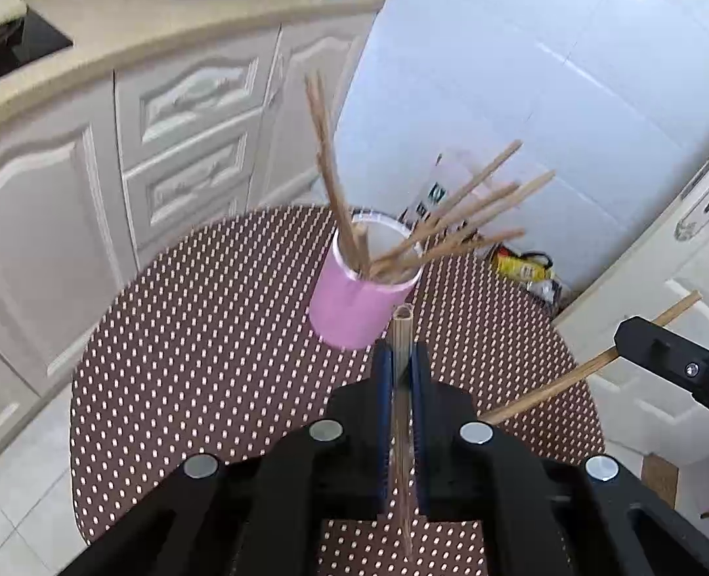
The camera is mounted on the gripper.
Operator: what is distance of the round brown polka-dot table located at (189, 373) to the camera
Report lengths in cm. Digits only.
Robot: 34.1
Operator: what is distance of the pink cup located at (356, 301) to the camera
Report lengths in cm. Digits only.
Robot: 33.6
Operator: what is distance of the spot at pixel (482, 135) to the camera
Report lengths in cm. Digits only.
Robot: 106.7
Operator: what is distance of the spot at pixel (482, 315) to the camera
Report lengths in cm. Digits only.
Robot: 47.7
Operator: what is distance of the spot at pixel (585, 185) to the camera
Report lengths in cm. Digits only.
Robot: 97.8
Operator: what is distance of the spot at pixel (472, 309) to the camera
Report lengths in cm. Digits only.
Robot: 48.0
